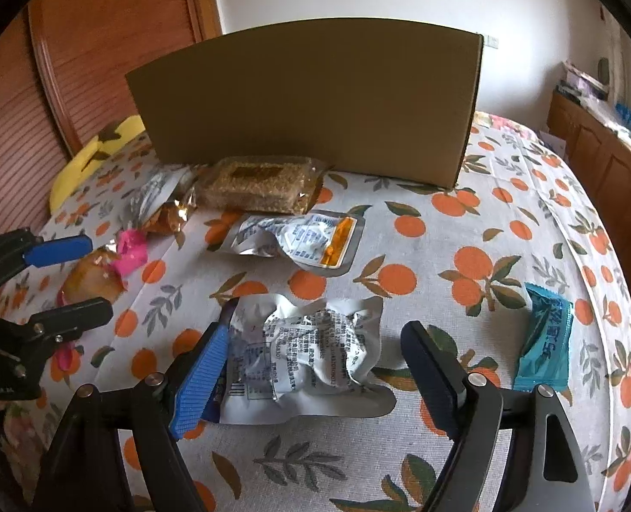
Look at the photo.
Report the depth value at the point at (x=340, y=242). Measure in cm. Return JSON. Answer: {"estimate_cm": 14.4}
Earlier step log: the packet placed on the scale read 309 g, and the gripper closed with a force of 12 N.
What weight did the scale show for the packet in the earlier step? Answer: The scale showed 309 g for the packet.
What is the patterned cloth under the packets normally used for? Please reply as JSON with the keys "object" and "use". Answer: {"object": "tablecloth", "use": "covering a table to protect and decorate it"}
The cardboard box at (x=312, y=105) vs point (x=439, y=46): how much deeper into the scene is the first (cm)? Return JSON. Answer: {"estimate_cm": 6.0}
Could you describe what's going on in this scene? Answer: Several packaged items, including silver packets and a teal wrapper, are spread on a table covered with a cloth printed with oranges and leaves. A brown cardboard piece stands behind them, and black gripper jaws with blue pads reach in from the front. Wooden furniture and a pale wall are visible in the background.
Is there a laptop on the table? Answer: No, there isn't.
